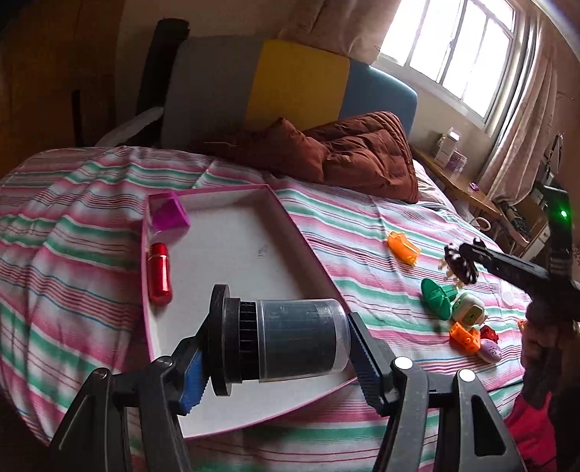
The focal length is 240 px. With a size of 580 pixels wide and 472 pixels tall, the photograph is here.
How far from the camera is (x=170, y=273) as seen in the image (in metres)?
0.235

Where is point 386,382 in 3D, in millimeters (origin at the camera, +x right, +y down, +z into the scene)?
(32, 47, 62)

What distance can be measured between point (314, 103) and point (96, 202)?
865 millimetres

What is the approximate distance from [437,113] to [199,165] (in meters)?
1.471

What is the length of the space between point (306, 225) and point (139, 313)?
0.258 meters

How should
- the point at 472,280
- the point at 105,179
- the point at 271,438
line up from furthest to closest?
the point at 105,179 → the point at 472,280 → the point at 271,438

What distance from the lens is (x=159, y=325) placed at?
188 mm

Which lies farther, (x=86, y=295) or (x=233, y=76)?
(x=233, y=76)

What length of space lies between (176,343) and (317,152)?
421 mm

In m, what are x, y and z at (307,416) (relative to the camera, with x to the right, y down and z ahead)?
(0.017, 0.156, 0.160)

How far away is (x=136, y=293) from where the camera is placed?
0.205m

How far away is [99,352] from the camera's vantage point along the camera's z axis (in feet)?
0.473

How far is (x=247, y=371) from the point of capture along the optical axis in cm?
8.1

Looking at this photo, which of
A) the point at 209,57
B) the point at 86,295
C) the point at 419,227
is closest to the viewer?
the point at 86,295

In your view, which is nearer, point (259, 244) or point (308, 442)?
point (308, 442)

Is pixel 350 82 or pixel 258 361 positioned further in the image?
pixel 350 82

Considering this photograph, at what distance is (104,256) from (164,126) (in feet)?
2.890

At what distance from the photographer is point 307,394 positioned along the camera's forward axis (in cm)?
17.6

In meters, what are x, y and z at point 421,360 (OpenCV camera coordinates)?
(0.166, 0.150, 0.229)

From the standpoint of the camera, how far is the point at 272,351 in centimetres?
8.5

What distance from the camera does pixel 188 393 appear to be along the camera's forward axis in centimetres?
5.8

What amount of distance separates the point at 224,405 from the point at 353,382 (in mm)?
125

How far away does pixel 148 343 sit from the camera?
5.86 inches
